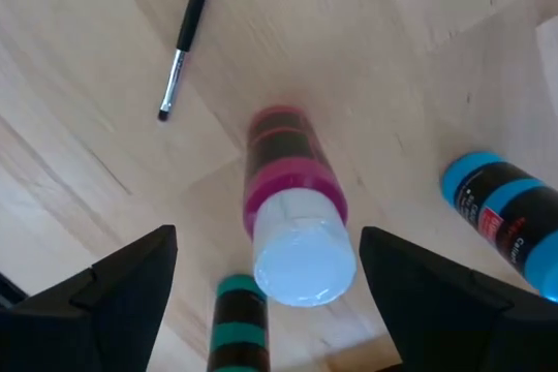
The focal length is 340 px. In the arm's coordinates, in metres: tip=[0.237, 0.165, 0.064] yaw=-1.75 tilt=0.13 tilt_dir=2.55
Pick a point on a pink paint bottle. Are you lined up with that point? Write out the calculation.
Pink paint bottle: at (293, 217)
Going straight down, the gripper lands at: (272, 240)
Gap right in the image ≈ 0.005 m
Gap up in the image ≈ 0.019 m
Image right, in the arm's axes = (cos(yaw), sin(yaw)) = (cos(-1.75), sin(-1.75)) = (-0.178, -0.984)
Image up, in the arm's axes = (-sin(yaw), cos(yaw)) = (0.984, -0.178)
Move = gap right * image right + gap up * image up = 0.005 * (-0.178, -0.984) + 0.019 * (0.984, -0.178) = (0.018, -0.008) m
Goal = tip + move = (0.237, 0.165) + (0.018, -0.008) = (0.255, 0.157) m
Length of the move = sqrt(0.018^2 + (-0.008)^2) = 0.01970 m
Lined up (within 0.02 m)? 0.01970 < 0.02, so yes
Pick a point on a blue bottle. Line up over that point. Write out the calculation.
Blue bottle: at (509, 221)
Going straight down, the gripper lands at: (272, 240)
Gap right in the image ≈ 0.098 m
Gap up in the image ≈ -0.009 m, ignoring height (the point only appears above the landing spot because of the viewpoint)
Image right, in the arm's axes = (cos(yaw), sin(yaw)) = (cos(-1.75), sin(-1.75)) = (-0.178, -0.984)
Image up, in the arm's axes = (-sin(yaw), cos(yaw)) = (0.984, -0.178)
Move = gap right * image right + gap up * image up = 0.098 * (-0.178, -0.984) + (-0.009) * (0.984, -0.178) = (-0.026, -0.095) m
Goal = tip + move = (0.237, 0.165) + (-0.026, -0.095) = (0.211, 0.070) m
Length of the move = sqrt((-0.026)^2 + (-0.095)^2) = 0.098 m
Lined up before the move (within 0.02 m)? 0.098 >= 0.02, so no
